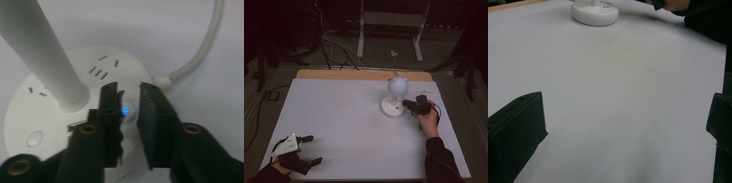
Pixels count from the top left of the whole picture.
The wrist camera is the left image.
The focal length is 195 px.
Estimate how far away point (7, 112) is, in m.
0.15
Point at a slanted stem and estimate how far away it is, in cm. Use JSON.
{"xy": [32, 36], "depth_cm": 8.9}
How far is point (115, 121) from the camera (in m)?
0.08
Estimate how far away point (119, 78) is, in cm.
14.4
